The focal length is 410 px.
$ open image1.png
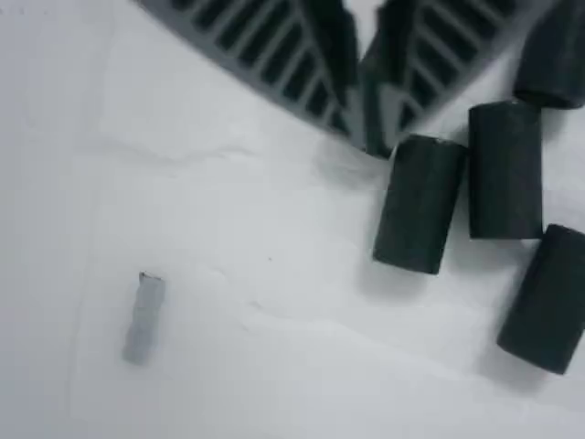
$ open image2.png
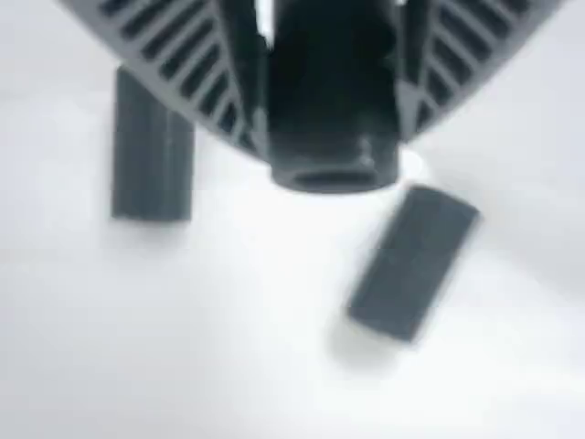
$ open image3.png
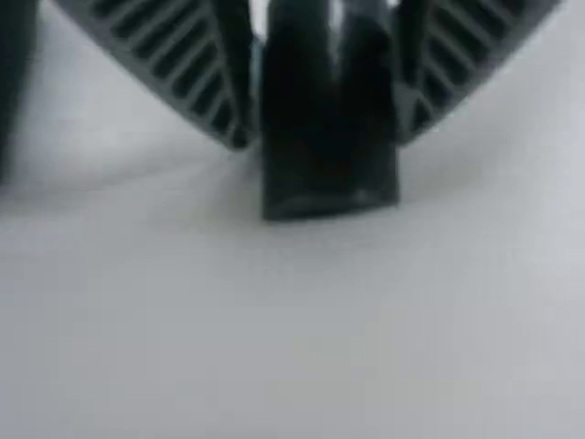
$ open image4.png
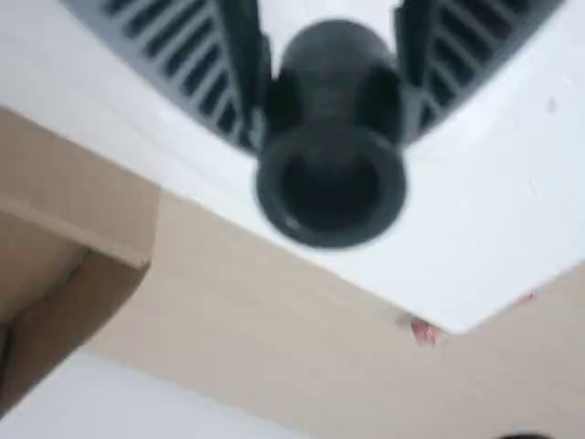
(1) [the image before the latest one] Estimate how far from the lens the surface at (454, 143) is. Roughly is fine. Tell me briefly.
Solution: I'd estimate 11cm.
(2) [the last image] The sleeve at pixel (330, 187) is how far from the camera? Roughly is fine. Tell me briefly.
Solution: Approximately 13cm.
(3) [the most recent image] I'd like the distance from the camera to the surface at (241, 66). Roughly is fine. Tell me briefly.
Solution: It's 12cm away.
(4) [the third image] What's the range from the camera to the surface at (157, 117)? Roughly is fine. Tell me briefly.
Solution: Somewhere near 12cm.
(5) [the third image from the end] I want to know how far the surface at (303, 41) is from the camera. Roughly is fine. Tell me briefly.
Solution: 11cm from the camera.
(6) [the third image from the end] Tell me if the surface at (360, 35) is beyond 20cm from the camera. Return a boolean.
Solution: false
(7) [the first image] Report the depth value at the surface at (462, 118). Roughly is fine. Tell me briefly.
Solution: Looks like 21cm.
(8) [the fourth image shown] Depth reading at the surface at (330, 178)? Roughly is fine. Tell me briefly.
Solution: 13cm.
